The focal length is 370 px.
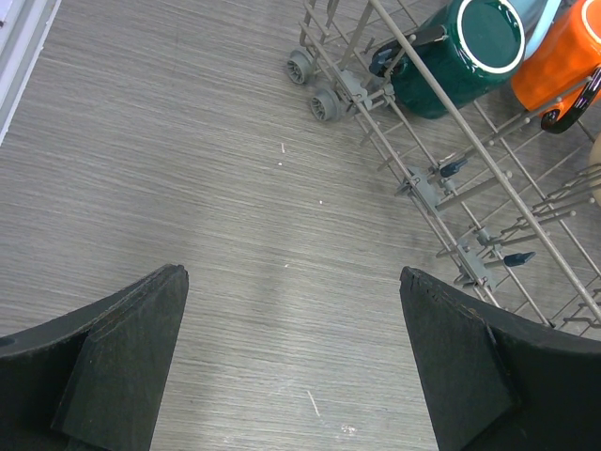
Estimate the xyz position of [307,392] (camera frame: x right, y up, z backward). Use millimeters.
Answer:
(5, -147, -328)

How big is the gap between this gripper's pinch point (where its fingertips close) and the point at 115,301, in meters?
0.068

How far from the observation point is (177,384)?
30.8cm

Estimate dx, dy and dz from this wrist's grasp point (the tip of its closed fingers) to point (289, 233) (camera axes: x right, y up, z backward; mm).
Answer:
(-8, 13, -206)

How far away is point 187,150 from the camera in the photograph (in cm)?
35.1

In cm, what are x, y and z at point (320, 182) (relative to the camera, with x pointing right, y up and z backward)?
(1.9, 4.5, -37.2)

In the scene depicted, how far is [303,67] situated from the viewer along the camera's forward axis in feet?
1.187

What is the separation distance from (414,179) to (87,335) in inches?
10.69

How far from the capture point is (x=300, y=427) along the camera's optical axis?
12.63 inches

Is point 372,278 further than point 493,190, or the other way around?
point 493,190

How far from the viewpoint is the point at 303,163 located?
0.373m

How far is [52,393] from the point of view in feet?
0.222

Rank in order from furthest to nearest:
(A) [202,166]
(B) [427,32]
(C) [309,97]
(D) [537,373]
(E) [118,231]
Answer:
(C) [309,97], (A) [202,166], (E) [118,231], (B) [427,32], (D) [537,373]

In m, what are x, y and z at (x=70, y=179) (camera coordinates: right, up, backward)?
(-0.205, 0.042, -0.324)

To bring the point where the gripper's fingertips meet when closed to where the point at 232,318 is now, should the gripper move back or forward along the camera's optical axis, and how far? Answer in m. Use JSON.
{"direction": "forward", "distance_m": 0.179}

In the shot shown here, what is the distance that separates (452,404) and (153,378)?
0.089m

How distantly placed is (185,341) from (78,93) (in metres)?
0.250

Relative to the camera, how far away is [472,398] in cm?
8.8

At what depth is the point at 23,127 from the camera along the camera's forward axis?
0.325m

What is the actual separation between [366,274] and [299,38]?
26.4cm

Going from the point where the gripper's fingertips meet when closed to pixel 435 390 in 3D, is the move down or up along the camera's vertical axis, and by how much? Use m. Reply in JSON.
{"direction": "down", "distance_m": 0.032}

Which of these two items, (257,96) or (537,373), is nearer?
(537,373)

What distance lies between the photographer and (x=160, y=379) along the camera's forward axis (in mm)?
120

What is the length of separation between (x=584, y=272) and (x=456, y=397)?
0.419 m

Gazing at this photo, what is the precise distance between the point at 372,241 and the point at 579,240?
252 millimetres

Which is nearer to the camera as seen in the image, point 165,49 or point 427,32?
point 427,32

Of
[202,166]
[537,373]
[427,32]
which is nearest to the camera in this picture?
[537,373]
